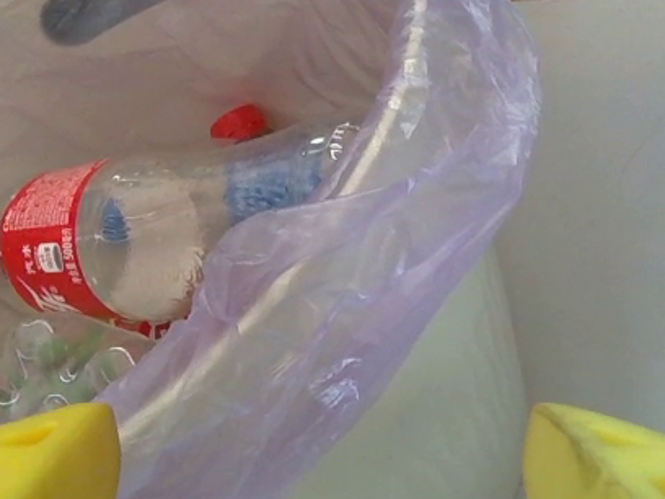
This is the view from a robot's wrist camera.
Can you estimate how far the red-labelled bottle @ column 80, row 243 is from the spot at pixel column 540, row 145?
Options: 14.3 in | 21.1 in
14.3 in
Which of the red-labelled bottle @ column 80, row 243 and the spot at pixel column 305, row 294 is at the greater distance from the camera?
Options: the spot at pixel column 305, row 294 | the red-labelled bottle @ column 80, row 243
the red-labelled bottle @ column 80, row 243
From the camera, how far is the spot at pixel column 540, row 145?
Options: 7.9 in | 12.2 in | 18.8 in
18.8 in
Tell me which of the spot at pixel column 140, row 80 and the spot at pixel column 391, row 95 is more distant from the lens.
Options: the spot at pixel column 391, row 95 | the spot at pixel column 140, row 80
the spot at pixel column 140, row 80
